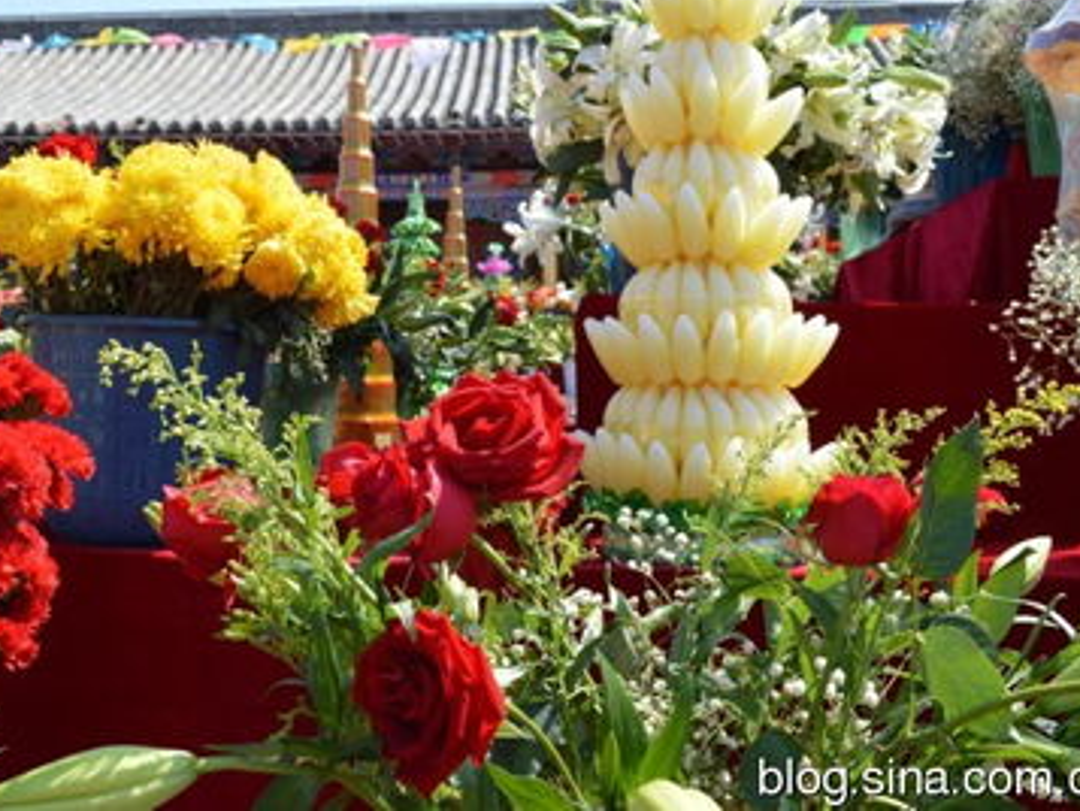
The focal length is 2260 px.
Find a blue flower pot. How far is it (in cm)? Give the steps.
Position in the image: (122, 416)
Edges: (101, 543), (140, 319)
Span in the image = sqrt((140 - 101)^2 + (543 - 319)^2) = 227 px
Real span: about 23.1 cm
Depth = focal length * real span / span in the image = 2260 * 23.1 / 227 = 230.0 cm
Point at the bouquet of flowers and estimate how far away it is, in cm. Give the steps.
Position in the image: (803, 52)
Edges: (521, 89), (942, 122)
Span in the image = sqrt((942 - 521)^2 + (122 - 89)^2) = 422 px
Real span: about 52.8 cm
Depth = focal length * real span / span in the image = 2260 * 52.8 / 422 = 282.8 cm
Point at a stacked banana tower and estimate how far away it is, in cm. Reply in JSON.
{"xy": [706, 246], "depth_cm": 238.4}
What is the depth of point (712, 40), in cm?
242.0
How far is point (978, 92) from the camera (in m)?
3.328
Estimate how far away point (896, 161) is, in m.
2.910
